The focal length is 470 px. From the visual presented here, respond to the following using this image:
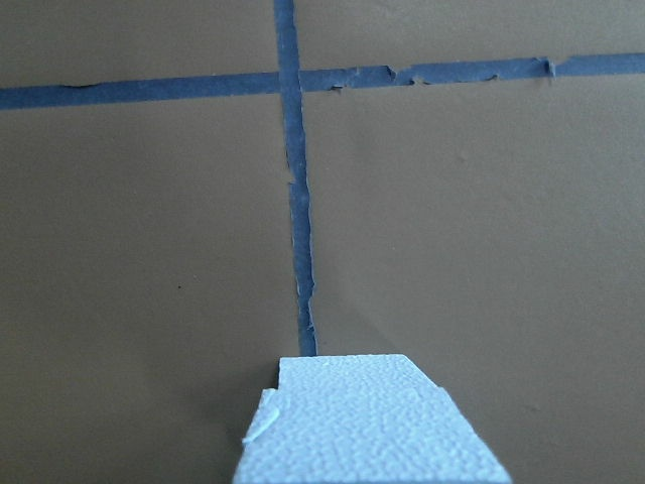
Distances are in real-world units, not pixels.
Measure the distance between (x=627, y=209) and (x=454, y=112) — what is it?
0.327 feet

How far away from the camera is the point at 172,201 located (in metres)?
0.22

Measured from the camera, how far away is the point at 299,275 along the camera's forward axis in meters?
0.22

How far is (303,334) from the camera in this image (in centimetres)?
22.4

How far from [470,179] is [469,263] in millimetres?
41

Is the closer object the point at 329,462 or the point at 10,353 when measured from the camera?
the point at 329,462

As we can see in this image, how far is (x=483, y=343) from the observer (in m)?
0.23

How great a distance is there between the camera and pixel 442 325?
228 mm

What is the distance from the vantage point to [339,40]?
22.3 cm

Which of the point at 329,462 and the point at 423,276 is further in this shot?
the point at 423,276

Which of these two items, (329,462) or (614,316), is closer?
(329,462)

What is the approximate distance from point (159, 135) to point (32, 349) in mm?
115

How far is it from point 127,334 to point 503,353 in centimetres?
18.0

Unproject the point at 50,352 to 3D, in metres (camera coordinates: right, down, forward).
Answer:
(-0.126, 0.050, 0.217)

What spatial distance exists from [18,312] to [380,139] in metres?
0.19

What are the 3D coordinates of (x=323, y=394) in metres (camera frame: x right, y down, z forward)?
(0.000, 0.052, 0.164)

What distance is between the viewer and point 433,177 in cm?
22.7

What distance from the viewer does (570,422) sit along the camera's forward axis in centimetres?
23.2

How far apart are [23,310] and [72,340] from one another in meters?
0.03

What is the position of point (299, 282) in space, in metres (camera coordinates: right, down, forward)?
(-0.011, 0.018, 0.223)

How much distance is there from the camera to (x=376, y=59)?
0.23 meters
